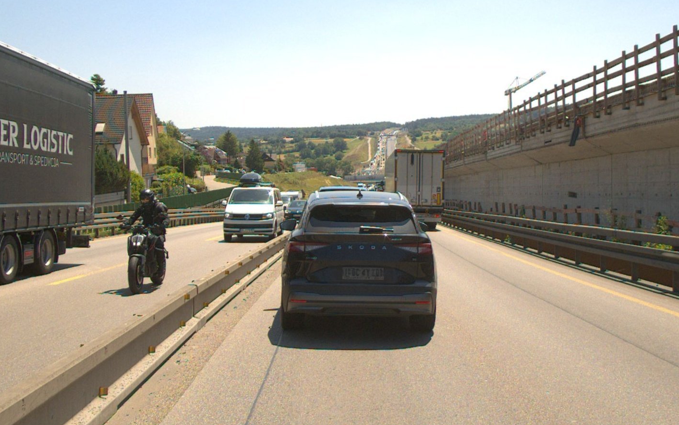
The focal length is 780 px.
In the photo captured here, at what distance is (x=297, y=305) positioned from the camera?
820 cm

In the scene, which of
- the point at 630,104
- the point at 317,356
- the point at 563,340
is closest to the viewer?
the point at 317,356

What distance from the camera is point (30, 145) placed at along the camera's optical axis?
14300 millimetres

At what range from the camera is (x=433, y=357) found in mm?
7586

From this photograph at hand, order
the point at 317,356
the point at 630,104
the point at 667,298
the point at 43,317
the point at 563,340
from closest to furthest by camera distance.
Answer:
the point at 317,356
the point at 563,340
the point at 43,317
the point at 667,298
the point at 630,104

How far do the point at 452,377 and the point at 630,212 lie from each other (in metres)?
17.9

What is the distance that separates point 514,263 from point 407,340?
37.4ft

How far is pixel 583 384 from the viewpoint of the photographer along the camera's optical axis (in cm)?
667

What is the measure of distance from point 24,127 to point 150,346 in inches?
340

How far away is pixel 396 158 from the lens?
39508 millimetres

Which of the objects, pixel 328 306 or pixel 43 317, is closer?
pixel 328 306

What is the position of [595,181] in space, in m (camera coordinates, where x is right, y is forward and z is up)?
(10.09, 30.56, 1.19)

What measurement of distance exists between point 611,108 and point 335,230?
19837 mm

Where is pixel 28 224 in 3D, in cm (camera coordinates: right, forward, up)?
(-586, 1461, -22)

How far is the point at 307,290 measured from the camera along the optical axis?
321 inches

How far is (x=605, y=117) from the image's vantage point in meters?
26.1

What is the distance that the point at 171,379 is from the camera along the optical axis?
21.7ft

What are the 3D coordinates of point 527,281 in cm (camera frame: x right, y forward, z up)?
(362, 1500, -128)

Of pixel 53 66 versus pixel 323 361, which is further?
pixel 53 66

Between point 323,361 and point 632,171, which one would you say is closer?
point 323,361

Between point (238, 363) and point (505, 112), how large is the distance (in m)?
35.9

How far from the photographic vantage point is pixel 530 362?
7.45 meters

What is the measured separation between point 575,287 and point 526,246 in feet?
39.1
